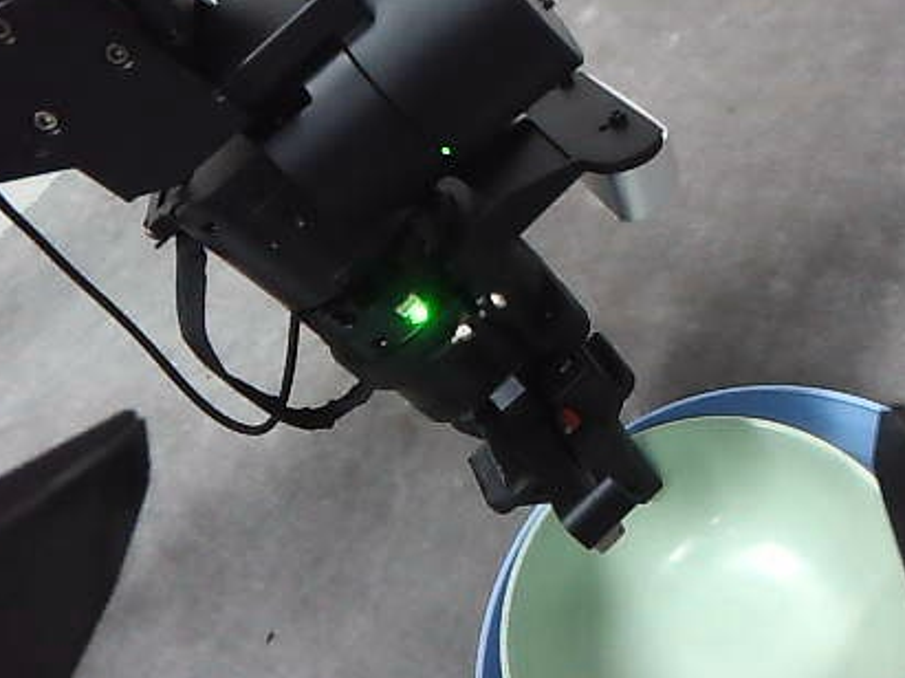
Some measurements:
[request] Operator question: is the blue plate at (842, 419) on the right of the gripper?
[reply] yes
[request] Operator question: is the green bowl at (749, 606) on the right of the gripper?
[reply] yes
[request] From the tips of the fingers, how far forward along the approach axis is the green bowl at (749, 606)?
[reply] 16.5cm
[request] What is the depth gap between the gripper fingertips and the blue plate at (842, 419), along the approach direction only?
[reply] 21.7cm
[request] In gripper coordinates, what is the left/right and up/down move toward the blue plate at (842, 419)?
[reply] right by 12.5cm and down by 14.1cm
